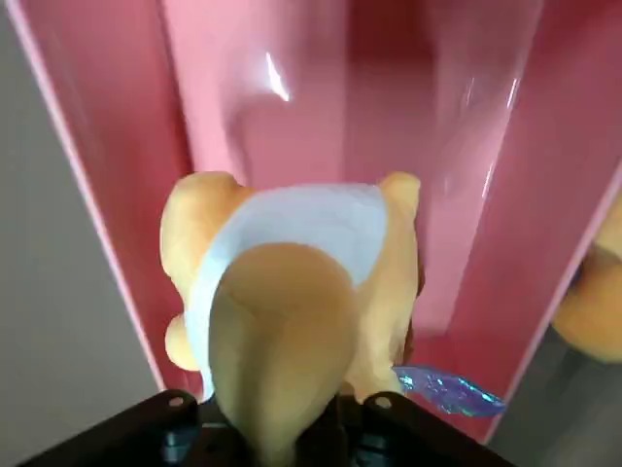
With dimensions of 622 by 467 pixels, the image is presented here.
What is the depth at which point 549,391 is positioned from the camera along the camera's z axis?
40.6 cm

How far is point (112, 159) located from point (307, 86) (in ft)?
0.41

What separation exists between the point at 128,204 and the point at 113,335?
25.3 centimetres

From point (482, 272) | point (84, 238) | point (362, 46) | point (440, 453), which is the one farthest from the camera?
point (84, 238)

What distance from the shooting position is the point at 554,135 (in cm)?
20.4

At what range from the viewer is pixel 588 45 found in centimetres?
17.8

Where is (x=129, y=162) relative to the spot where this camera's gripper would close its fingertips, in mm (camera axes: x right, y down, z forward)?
(-91, -92, 47)

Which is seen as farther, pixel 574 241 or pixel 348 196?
pixel 574 241

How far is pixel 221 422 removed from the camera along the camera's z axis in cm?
8.9

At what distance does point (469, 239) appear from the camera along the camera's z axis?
301mm

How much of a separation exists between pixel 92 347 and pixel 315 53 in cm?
38.3

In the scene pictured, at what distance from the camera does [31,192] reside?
30.2cm

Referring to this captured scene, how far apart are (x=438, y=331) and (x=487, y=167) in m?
0.17

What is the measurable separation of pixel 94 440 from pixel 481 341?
0.892ft

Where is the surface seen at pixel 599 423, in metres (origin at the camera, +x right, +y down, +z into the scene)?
(0.331, 0.214, 0.433)

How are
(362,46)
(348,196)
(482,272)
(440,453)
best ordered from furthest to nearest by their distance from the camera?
(482,272), (362,46), (348,196), (440,453)

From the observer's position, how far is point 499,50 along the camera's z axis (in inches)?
8.82

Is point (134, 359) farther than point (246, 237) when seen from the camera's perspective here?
Yes

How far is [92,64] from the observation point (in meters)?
0.17

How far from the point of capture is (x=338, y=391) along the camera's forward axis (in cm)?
10.8

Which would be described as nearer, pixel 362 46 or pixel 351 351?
pixel 351 351

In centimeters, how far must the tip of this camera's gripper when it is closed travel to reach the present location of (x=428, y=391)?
10.9

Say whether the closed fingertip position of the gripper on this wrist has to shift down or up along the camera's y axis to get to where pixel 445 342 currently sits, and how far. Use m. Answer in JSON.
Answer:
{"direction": "down", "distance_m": 0.046}

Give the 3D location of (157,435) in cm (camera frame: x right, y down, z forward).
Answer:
(-3.9, 5.0, 9.5)

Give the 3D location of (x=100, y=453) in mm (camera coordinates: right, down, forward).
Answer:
(-47, 48, 83)

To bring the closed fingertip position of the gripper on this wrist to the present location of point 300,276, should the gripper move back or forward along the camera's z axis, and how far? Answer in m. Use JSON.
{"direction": "back", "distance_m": 0.047}

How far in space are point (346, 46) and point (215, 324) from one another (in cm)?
19.5
